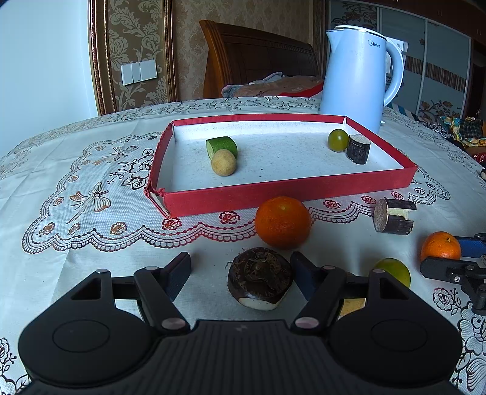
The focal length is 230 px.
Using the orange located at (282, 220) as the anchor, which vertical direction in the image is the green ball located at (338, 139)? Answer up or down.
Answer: up
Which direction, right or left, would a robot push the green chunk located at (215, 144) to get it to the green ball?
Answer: right
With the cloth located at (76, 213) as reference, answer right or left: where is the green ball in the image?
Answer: right
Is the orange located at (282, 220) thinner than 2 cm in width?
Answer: no
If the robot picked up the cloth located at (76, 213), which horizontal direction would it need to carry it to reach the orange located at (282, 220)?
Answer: right
